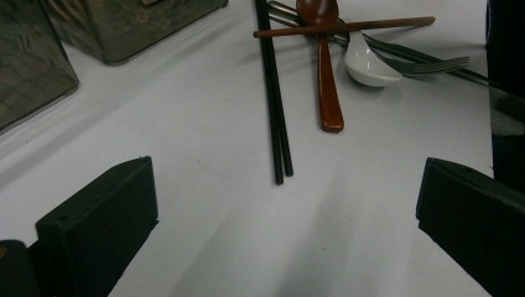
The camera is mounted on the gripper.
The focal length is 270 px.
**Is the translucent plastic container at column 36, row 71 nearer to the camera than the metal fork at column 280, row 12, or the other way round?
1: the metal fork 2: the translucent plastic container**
2

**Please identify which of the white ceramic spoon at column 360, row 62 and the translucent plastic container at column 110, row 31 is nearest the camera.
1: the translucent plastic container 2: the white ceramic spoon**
1

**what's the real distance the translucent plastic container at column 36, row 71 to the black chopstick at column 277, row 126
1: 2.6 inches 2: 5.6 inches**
2

